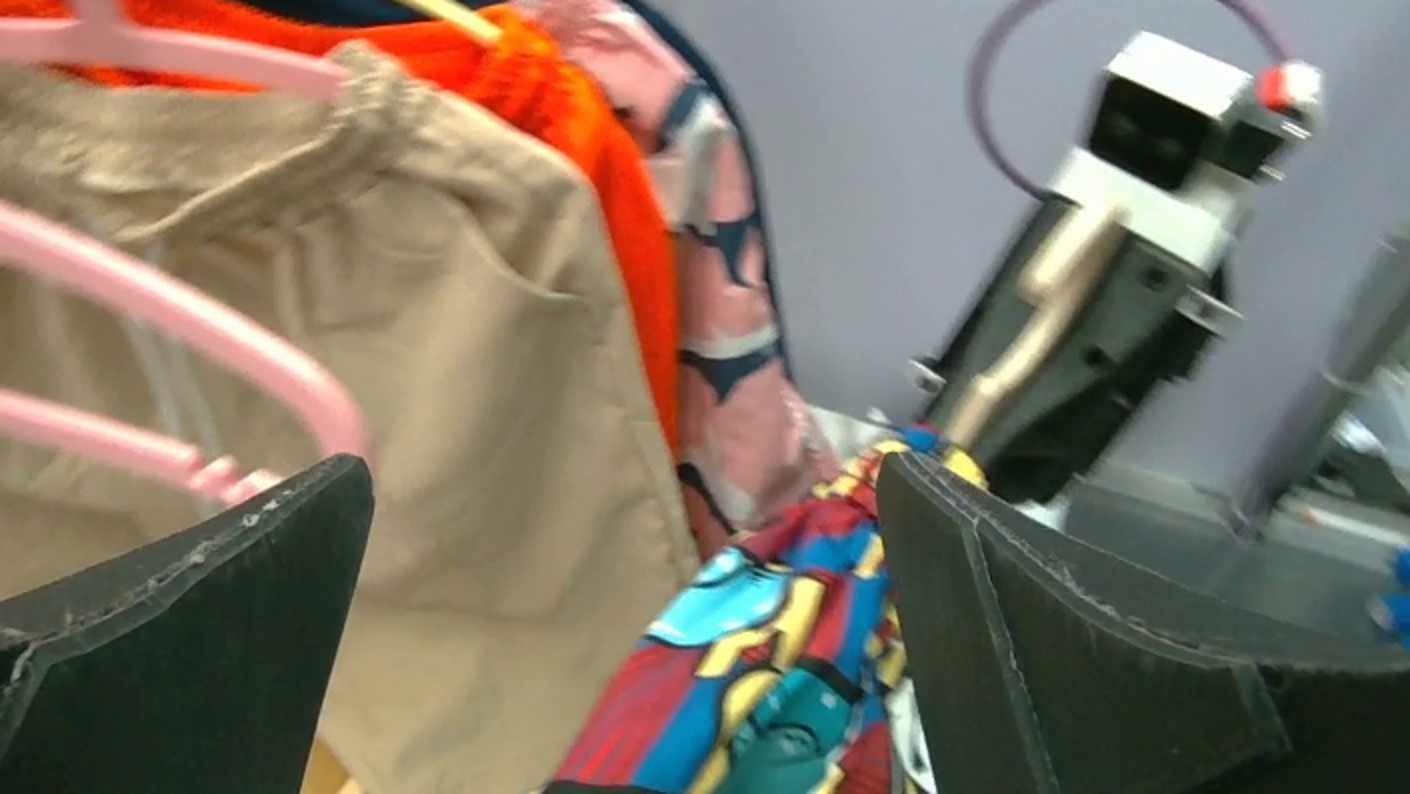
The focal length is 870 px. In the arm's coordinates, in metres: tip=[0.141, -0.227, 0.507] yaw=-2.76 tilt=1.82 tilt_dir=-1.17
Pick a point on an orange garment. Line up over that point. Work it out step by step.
Orange garment: pixel (511, 75)
Spot straight below the gripper: (614, 721)
Gap right in the image ≈ -0.065 m
Gap up in the image ≈ 0.308 m
Image right, in the arm's axes = (cos(yaw), sin(yaw)) = (cos(-2.76), sin(-2.76)) = (-0.928, -0.372)
Image up, in the arm's axes = (-sin(yaw), cos(yaw)) = (0.372, -0.928)
Move = gap right * image right + gap up * image up = -0.065 * (-0.928, -0.372) + 0.308 * (0.372, -0.928) = (0.175, -0.262) m
New position = tip + move = (0.141, -0.227) + (0.175, -0.262) = (0.316, -0.489) m
Distance to move = sqrt(0.175^2 + (-0.262)^2) = 0.315 m
Lined up already (within 0.02 m)? 0.315 >= 0.02, so no
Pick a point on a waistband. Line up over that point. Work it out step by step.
Waistband: pixel (47, 135)
Spot straight below the gripper: (614, 721)
Gap right in the image ≈ -0.278 m
Gap up in the image ≈ 0.279 m
Image right, in the arm's axes = (cos(yaw), sin(yaw)) = (cos(-2.76), sin(-2.76)) = (-0.928, -0.372)
Image up, in the arm's axes = (-sin(yaw), cos(yaw)) = (0.372, -0.928)
Move = gap right * image right + gap up * image up = -0.278 * (-0.928, -0.372) + 0.279 * (0.372, -0.928) = (0.362, -0.155) m
New position = tip + move = (0.141, -0.227) + (0.362, -0.155) = (0.503, -0.382) m
Distance to move = sqrt(0.362^2 + (-0.155)^2) = 0.394 m
Lined up already (within 0.02 m)? 0.394 >= 0.02, so no
